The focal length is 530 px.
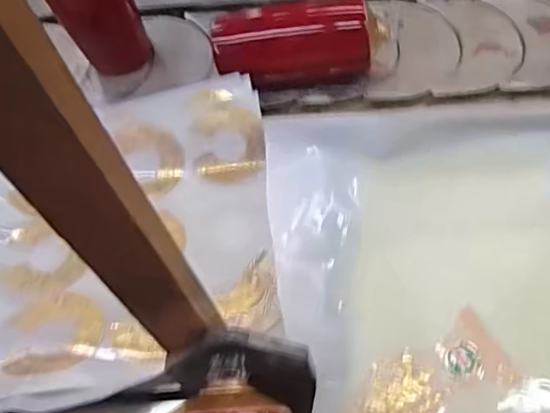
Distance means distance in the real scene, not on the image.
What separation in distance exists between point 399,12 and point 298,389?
48.8 cm

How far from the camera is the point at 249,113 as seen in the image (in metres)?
0.566

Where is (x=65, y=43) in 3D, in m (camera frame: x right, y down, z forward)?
(-0.237, -0.191, 0.665)

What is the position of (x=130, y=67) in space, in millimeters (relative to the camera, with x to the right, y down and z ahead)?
(-166, -165, 663)

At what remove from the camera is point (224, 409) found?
323 millimetres

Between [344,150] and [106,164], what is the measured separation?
350 mm

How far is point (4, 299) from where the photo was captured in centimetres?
53.8

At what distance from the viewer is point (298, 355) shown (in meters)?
0.366

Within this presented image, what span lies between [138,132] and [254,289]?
0.219 m

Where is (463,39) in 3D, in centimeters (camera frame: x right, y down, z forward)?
(23.2, -20.6, 61.5)

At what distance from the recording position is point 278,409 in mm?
335

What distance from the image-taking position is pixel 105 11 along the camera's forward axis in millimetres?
614

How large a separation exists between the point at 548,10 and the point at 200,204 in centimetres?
48.8

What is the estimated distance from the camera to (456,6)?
0.647 meters

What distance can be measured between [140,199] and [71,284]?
0.976 ft

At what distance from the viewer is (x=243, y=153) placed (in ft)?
1.886

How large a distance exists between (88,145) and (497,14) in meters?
0.579

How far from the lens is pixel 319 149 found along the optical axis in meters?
0.557
